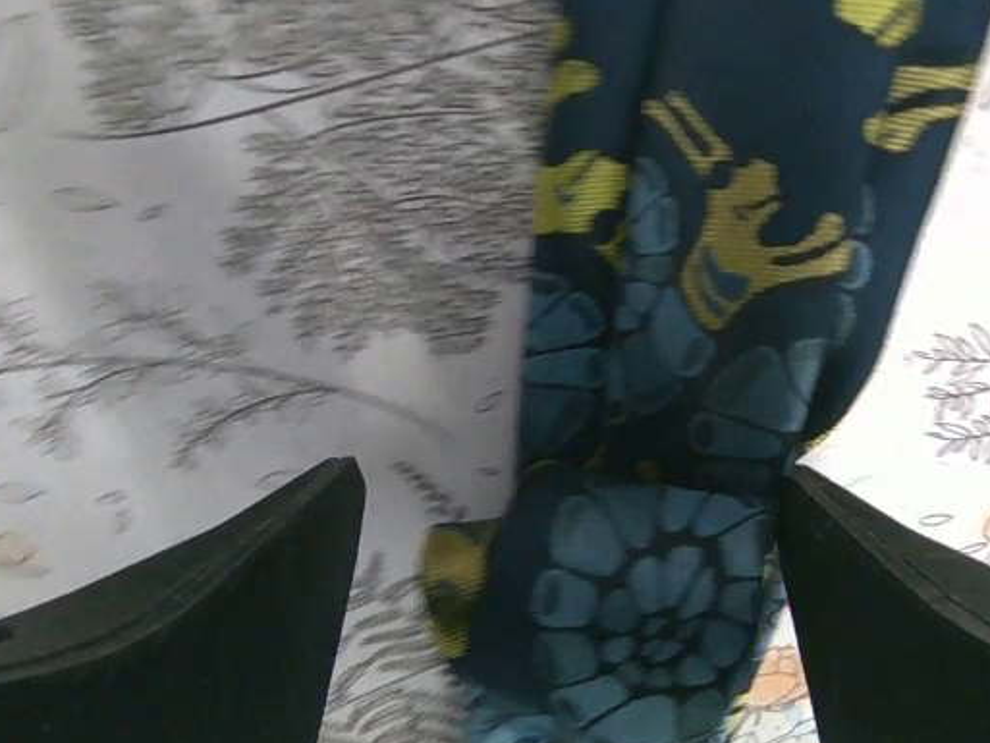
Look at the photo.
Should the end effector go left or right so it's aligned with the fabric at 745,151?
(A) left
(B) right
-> (B)
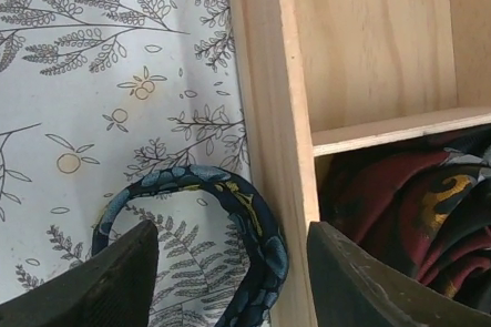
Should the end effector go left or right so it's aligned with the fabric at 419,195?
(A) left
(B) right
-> (B)
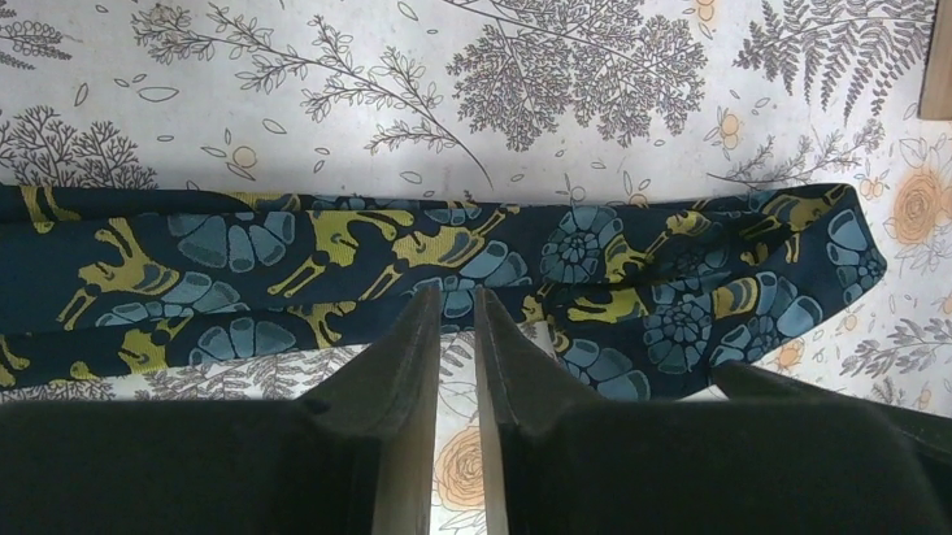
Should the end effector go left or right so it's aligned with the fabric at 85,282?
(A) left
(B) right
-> (A)
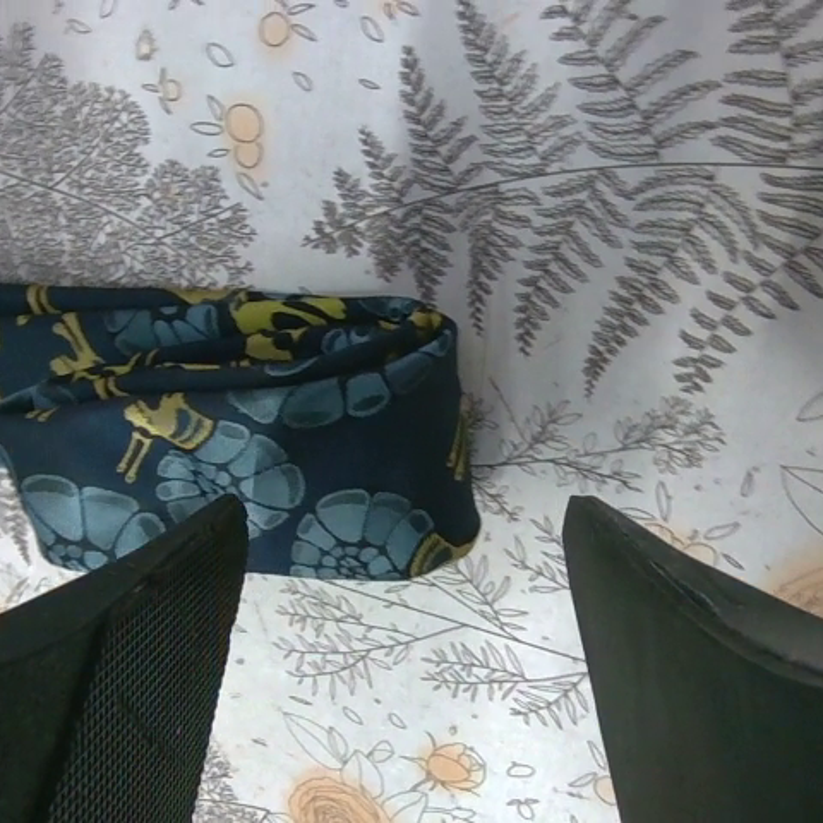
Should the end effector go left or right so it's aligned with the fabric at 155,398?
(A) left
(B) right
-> (A)
